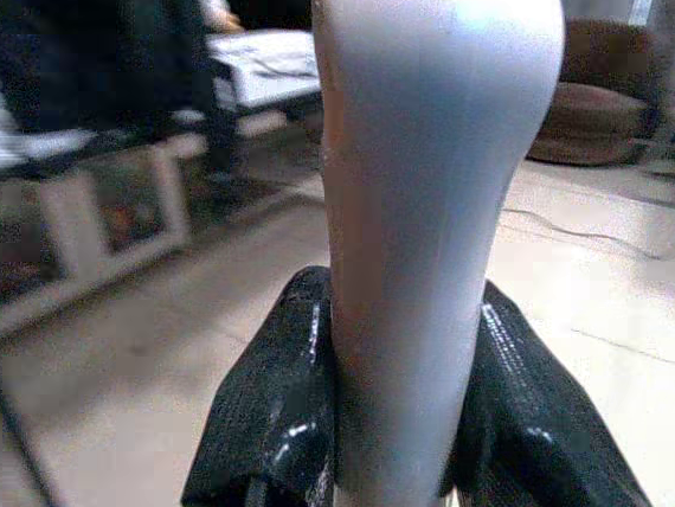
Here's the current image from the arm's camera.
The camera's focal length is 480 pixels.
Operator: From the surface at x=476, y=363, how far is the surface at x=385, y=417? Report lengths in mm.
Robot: 14 mm.
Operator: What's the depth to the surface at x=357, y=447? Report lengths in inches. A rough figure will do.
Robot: 3 in.
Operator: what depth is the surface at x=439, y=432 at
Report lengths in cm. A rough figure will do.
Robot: 6 cm.
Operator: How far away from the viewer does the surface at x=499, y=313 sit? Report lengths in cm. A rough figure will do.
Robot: 7 cm.
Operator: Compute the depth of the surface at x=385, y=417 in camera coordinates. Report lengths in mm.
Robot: 64 mm.
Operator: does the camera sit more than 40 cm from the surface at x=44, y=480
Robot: Yes.
